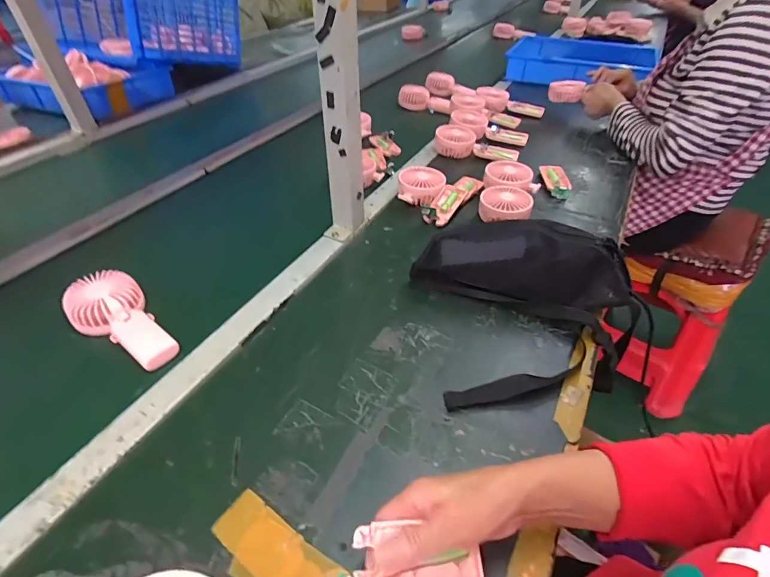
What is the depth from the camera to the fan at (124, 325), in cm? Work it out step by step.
Edges: (86, 275), (152, 371)
True size parallel to the image plane ≈ 15.1 cm
Size in pixels = √((152 − 86)² + (371 − 275)²) = 116 px
Focal length ≈ 420 px
Distance from the camera = focal length × true size ÷ size in pixels = 420 × 15.1 ÷ 116 = 54.7 cm
